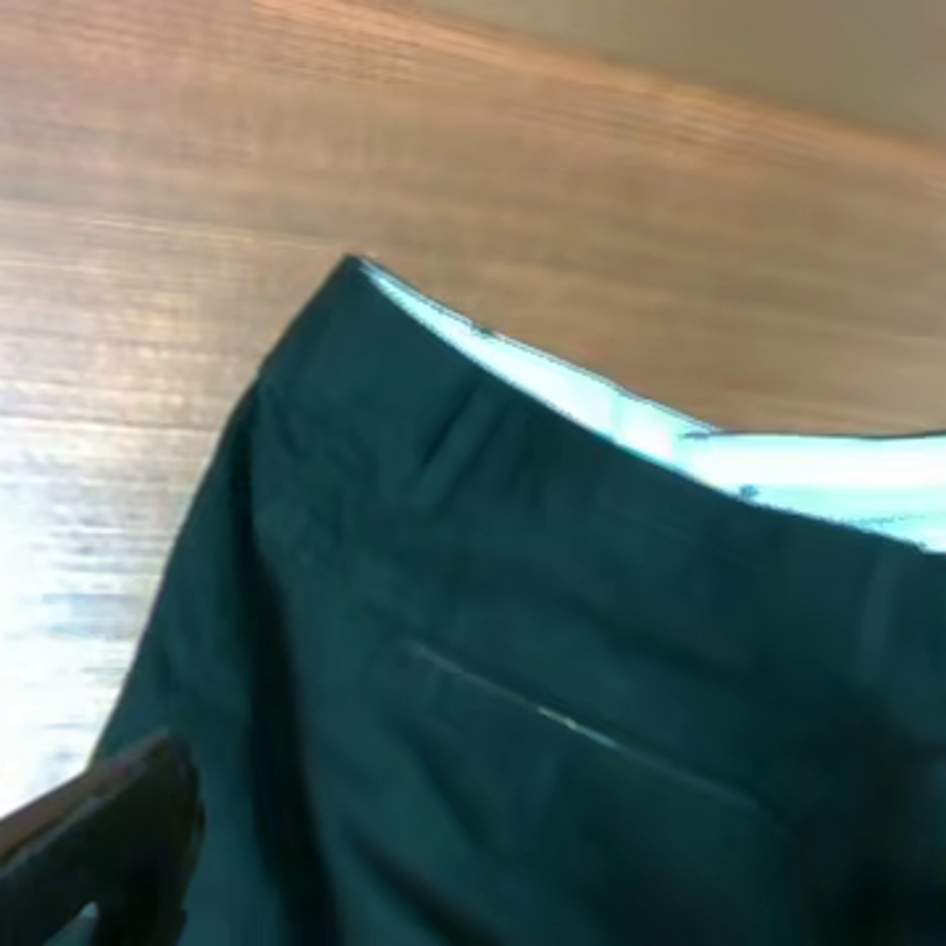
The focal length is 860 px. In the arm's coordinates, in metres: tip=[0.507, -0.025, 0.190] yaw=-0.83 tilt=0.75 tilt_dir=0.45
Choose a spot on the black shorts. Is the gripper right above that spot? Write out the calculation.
Black shorts: pixel (584, 700)
Where the gripper would land: (435, 724)
Offset right in the picture ≈ 0.048 m
Offset up in the picture ≈ 0.008 m
Picture right, in the arm's axes = (cos(yaw), sin(yaw)) = (cos(-0.83), sin(-0.83)) = (0.675, -0.738)
Picture up, in the arm's axes = (-sin(yaw), cos(yaw)) = (0.738, 0.675)
Move = offset right · picture right + offset up · picture up = 0.048 · (0.675, -0.738) + 0.008 · (0.738, 0.675) = (0.038, -0.030) m
Target = tip + move = (0.507, -0.025) + (0.038, -0.030) = (0.545, -0.055) m
Distance to move = √(0.038² + (-0.030)²) = 0.048 m
Lined up (within 0.02 m)? 0.048 ≥ 0.02, so no
